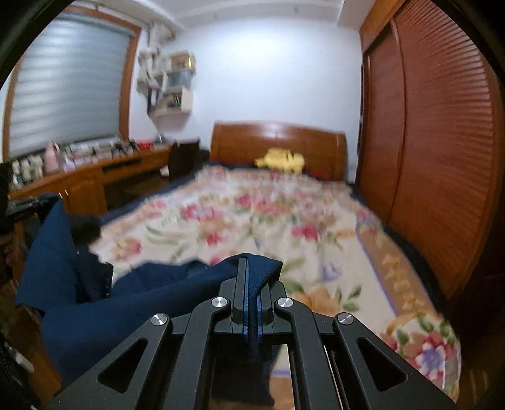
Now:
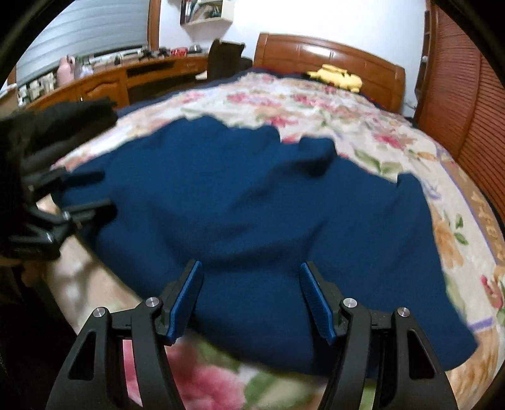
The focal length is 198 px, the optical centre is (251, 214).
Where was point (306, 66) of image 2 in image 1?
[255, 151]
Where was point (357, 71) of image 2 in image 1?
[301, 148]
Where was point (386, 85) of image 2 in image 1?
[329, 154]
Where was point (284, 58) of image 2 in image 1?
[235, 148]
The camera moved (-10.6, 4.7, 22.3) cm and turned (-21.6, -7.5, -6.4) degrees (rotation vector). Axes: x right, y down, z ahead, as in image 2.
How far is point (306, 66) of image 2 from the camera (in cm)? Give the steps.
In image 1: (255, 151)
Lens distortion: too large to triangulate
Estimated depth: about 127.3 cm
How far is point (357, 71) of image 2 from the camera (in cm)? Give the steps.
In image 1: (301, 148)
Lens distortion: too large to triangulate
Estimated depth: about 112.2 cm
